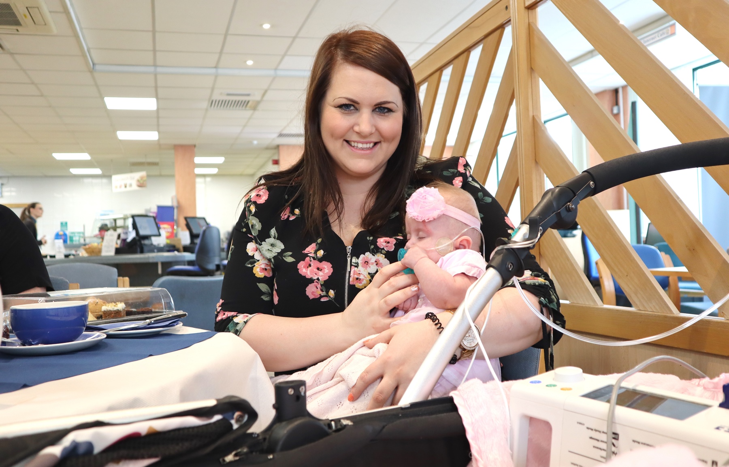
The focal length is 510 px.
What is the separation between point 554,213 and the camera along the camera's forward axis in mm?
702

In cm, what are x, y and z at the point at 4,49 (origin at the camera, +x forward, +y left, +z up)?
(558, 390, 200)

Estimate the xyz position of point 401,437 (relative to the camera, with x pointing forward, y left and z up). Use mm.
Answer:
(550, -40, -218)

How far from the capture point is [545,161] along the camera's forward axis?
1729 millimetres

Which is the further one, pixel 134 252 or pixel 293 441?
pixel 134 252

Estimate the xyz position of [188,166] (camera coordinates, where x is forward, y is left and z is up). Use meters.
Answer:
(11.82, 4.05, 1.54)

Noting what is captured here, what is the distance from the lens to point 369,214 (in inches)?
57.2

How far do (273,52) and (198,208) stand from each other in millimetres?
12267

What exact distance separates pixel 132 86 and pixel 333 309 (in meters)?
6.97

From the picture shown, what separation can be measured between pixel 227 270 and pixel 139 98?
290 inches

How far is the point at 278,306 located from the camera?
143 cm

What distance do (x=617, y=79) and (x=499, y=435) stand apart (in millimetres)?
8100

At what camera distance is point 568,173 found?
1.62m

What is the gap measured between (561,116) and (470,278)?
9223mm

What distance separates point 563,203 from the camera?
2.32 feet

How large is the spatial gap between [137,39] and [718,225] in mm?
6810

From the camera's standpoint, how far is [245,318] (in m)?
1.31

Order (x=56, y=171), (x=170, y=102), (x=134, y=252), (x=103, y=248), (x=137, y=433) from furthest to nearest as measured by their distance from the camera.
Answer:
(x=56, y=171)
(x=170, y=102)
(x=134, y=252)
(x=103, y=248)
(x=137, y=433)

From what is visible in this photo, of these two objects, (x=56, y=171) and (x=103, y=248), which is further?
(x=56, y=171)

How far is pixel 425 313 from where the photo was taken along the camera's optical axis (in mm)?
1149

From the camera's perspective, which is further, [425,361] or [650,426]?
[425,361]

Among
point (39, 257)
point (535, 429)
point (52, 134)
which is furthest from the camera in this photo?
point (52, 134)

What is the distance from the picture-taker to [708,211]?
5.78 metres
